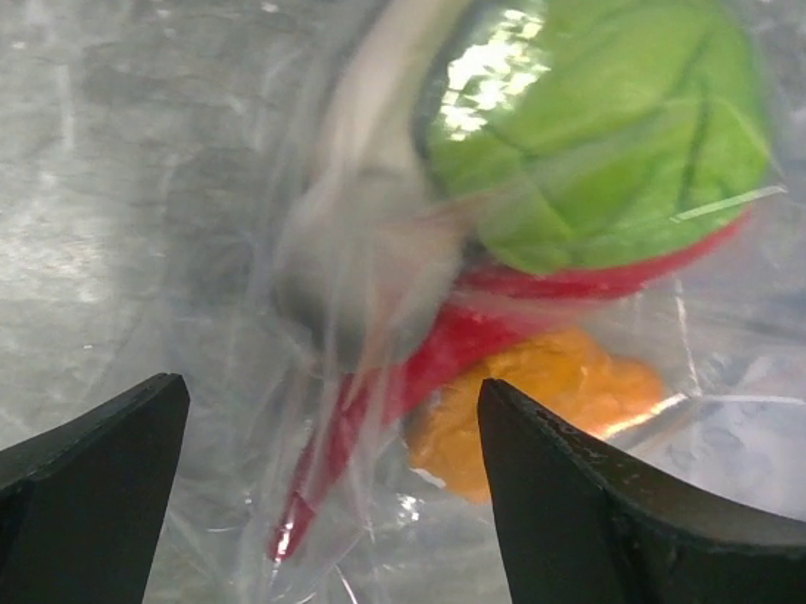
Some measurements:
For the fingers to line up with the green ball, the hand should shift 6.3 cm right.
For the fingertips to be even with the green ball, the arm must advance 4.9 cm.
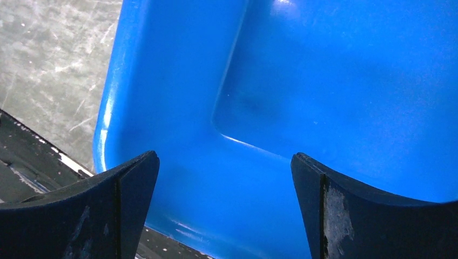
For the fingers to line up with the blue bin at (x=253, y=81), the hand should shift 2.6 cm right.
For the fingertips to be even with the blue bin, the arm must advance 10.6 cm.
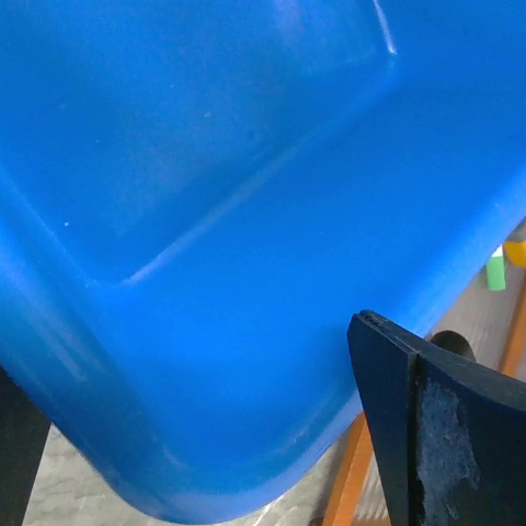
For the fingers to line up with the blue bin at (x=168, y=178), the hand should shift 2.2 cm left.
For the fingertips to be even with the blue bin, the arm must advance 9.4 cm.
